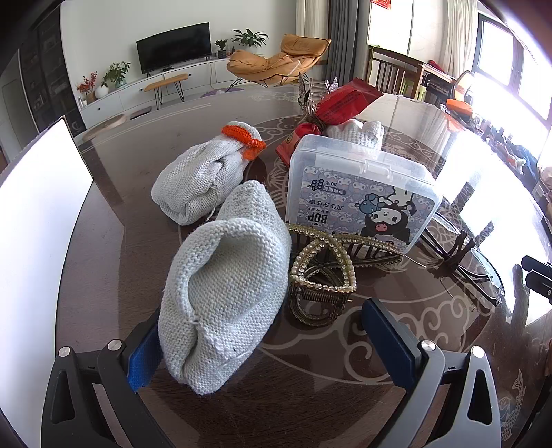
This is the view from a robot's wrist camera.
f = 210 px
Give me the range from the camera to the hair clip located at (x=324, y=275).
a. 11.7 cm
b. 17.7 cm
a
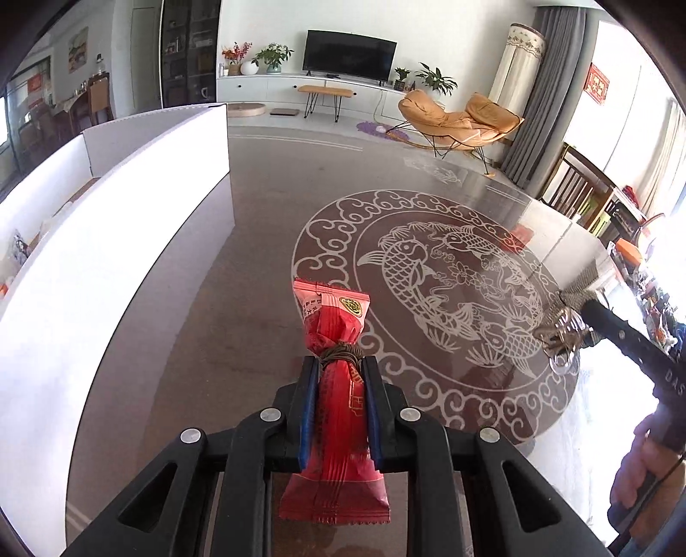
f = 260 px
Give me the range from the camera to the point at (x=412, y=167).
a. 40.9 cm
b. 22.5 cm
a
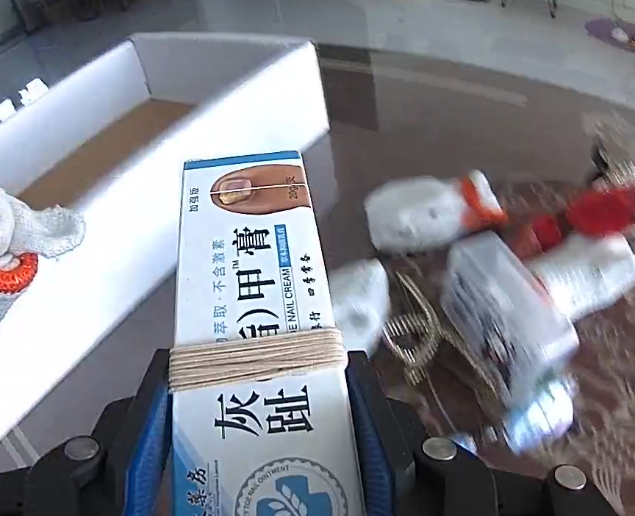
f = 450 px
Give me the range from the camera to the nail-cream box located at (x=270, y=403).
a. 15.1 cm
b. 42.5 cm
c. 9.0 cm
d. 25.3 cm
c
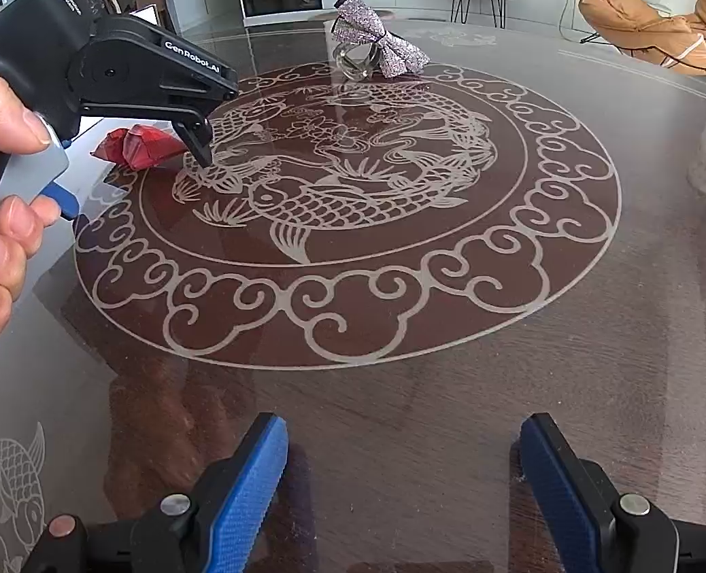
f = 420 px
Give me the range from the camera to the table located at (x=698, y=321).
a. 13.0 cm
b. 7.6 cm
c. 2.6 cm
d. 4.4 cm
a
